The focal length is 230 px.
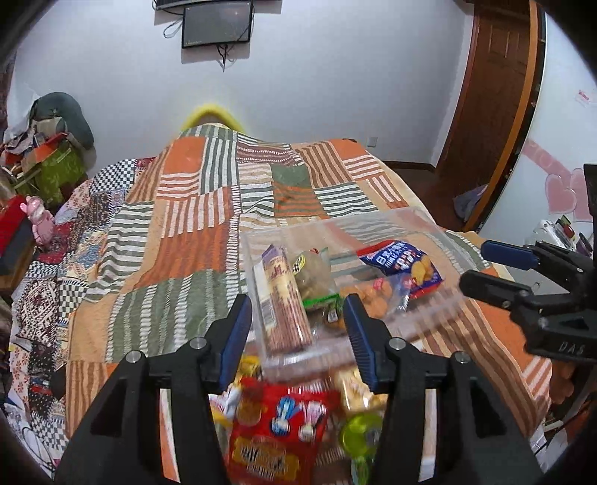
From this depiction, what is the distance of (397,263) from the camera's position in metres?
0.26

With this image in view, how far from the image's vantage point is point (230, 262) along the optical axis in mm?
334

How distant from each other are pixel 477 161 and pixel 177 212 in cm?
221.7

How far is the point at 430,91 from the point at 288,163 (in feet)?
5.97

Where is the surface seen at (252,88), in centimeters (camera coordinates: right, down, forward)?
(-30.0, -95.9, 119.4)

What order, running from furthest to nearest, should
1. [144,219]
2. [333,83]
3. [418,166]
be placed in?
[418,166], [333,83], [144,219]

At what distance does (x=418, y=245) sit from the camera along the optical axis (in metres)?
0.35

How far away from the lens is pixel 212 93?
44.43 inches

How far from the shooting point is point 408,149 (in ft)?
6.25

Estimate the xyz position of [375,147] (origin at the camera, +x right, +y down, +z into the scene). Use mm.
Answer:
(654, -809, 1801)

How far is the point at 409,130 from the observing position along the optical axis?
1.74 meters

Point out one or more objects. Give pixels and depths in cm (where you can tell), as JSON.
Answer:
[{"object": "clear plastic bin", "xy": [372, 224]}, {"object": "long biscuit pack", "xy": [284, 299], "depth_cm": 20.7}, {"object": "blue-red snack bag", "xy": [406, 265], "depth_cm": 25.1}, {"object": "red packet", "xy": [276, 429], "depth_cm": 14.5}, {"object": "striped quilt", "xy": [179, 269], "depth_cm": 31.4}]

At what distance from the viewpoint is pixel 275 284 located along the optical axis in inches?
8.64

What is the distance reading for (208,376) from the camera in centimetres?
6.3

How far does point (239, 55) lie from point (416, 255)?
4.745 ft

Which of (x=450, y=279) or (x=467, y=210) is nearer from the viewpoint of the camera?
(x=450, y=279)

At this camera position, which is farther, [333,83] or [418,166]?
[418,166]

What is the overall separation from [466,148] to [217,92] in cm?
209.4
